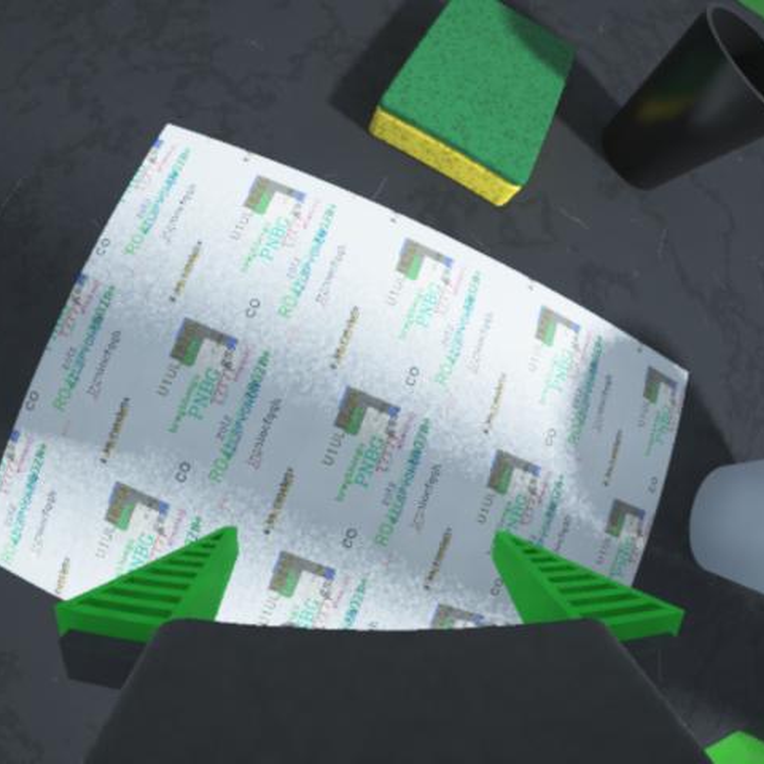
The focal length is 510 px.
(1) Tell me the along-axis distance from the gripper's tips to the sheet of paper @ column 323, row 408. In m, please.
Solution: around 0.063 m
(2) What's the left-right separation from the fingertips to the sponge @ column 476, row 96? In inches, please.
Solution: right by 2.1 in
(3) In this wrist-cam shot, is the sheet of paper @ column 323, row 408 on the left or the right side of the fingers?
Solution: left
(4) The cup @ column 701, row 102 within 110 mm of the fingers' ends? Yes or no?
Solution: no
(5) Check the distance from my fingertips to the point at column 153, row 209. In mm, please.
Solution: around 162 mm
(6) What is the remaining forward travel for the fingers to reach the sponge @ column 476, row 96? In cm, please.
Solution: around 8.2 cm
